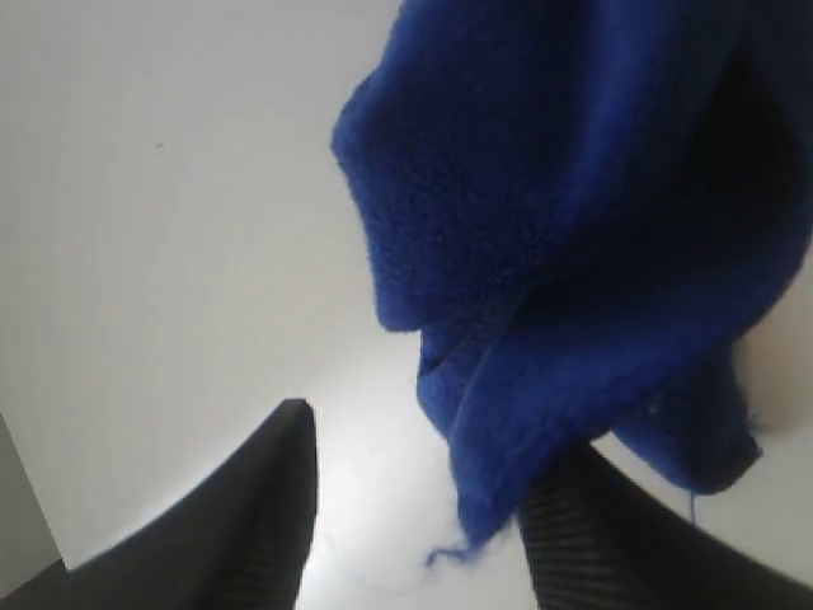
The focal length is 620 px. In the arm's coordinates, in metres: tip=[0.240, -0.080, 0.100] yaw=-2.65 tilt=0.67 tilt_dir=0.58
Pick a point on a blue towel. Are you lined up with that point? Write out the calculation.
Blue towel: pixel (577, 172)
Going straight down, the gripper lands at: (586, 300)
Error right in the picture ~ 0.017 m
Error up in the picture ~ 0.051 m
Picture right, in the arm's axes = (cos(yaw), sin(yaw)) = (cos(-2.65), sin(-2.65)) = (-0.882, -0.472)
Picture up, in the arm's axes = (-sin(yaw), cos(yaw)) = (0.472, -0.882)
Move = error right * picture right + error up * picture up = 0.017 * (-0.882, -0.472) + 0.051 * (0.472, -0.882) = (0.009, -0.053) m
Target = tip + move = (0.240, -0.080) + (0.009, -0.053) = (0.249, -0.133) m
Distance to move = sqrt(0.009**2 + (-0.053)**2) = 0.054 m
Lined up (within 0.02 m)? 0.054 >= 0.02, so no
